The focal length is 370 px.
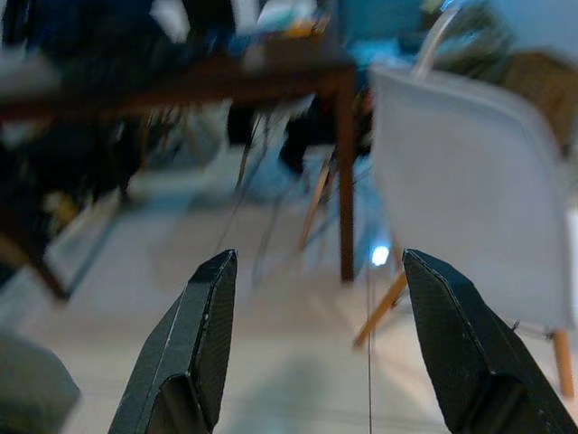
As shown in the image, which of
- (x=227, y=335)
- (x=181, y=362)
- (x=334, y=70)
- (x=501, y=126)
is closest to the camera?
(x=181, y=362)

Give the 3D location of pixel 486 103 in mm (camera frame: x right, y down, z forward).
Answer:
(168, -93, 307)

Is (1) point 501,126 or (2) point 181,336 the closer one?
(2) point 181,336

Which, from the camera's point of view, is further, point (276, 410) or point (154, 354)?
point (276, 410)

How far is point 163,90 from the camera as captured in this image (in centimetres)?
80.9

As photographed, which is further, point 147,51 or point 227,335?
point 147,51

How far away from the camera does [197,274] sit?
92 millimetres

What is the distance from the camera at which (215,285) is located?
0.086 m

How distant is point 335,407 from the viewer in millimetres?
858

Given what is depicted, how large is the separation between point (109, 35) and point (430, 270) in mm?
948

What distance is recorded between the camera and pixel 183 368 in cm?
6.9

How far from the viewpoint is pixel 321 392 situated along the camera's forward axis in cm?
89.1

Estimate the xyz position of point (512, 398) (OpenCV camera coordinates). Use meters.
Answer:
(0.041, 0.034, 0.067)

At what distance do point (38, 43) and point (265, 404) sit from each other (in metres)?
0.974

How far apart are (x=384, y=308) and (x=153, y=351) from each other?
80.1cm

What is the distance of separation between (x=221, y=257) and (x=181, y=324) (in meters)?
0.029

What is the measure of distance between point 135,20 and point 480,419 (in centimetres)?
103.6

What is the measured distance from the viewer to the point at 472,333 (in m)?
0.073

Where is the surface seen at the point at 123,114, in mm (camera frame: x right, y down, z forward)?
(-375, -230, 849)

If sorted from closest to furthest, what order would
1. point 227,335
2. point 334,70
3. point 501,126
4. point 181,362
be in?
point 181,362, point 227,335, point 501,126, point 334,70

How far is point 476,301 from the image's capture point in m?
0.080

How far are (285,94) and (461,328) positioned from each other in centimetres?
80.9

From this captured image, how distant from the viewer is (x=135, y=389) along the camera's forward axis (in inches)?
2.57
